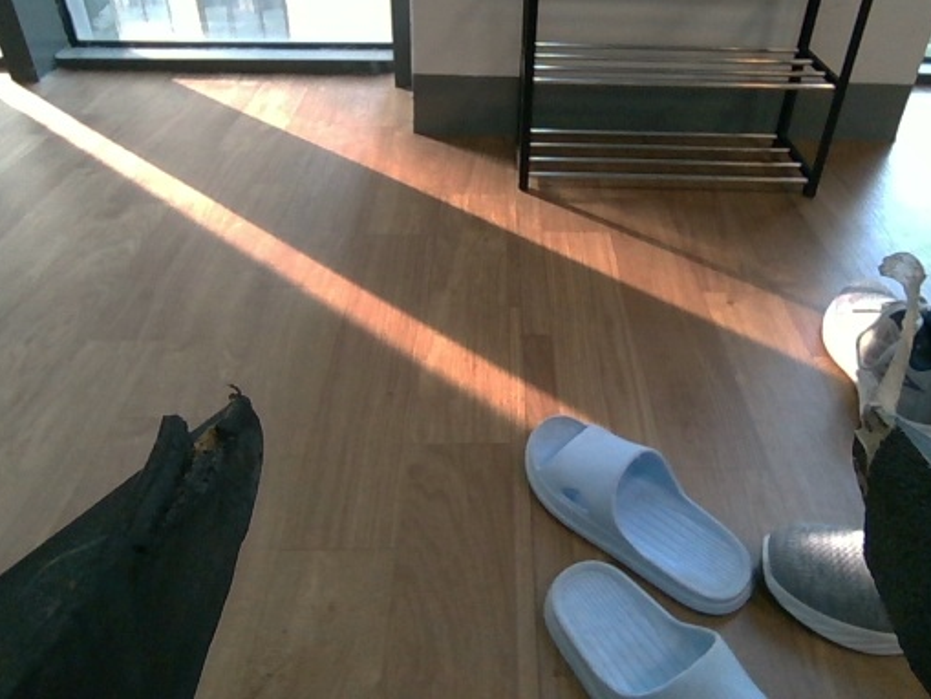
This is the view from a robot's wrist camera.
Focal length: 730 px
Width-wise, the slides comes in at 9.8 cm.
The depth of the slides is 66.7 cm.
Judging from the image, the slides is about 23.4 cm long.
